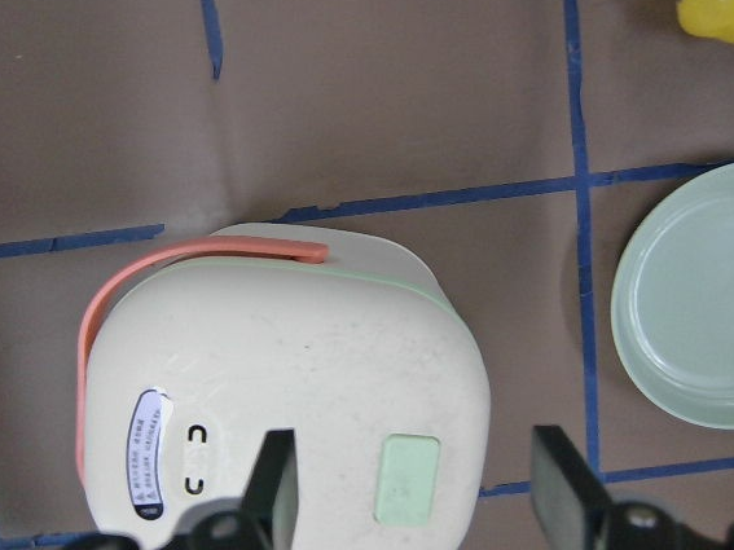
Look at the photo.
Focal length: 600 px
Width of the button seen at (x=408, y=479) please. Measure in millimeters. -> 26 mm
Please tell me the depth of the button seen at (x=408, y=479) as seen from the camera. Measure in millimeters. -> 267 mm
